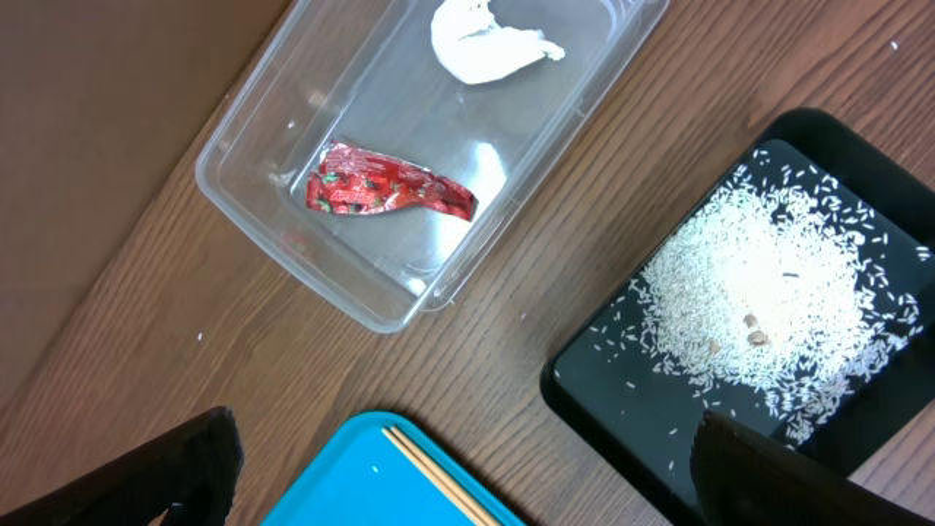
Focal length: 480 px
gripper aim correction toward the wooden chopstick @ (456, 491) = left: 0.7 centimetres, down: 25.6 centimetres
L/R of the red wrapper @ (365, 183) w.r.t. gripper = left
sideways alignment to the black tray @ (586, 393) = right: 9.4 centimetres
remaining fingertip advance to the wooden chopstick @ (456, 491) = 19.7 centimetres
jaw tips to the black tray @ (586, 393) forward along the gripper's pointing direction = 22.1 centimetres
